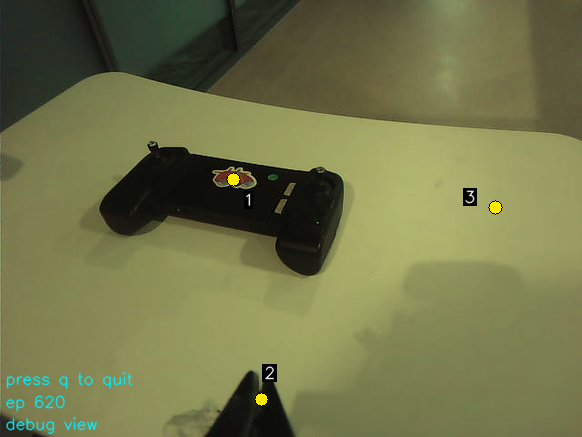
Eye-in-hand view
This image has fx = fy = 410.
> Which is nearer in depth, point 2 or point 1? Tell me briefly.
It looks like point 2 is nearer.
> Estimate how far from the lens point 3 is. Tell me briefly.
Its depth is about 40 cm.
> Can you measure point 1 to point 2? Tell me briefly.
Straight line: 34 cm.
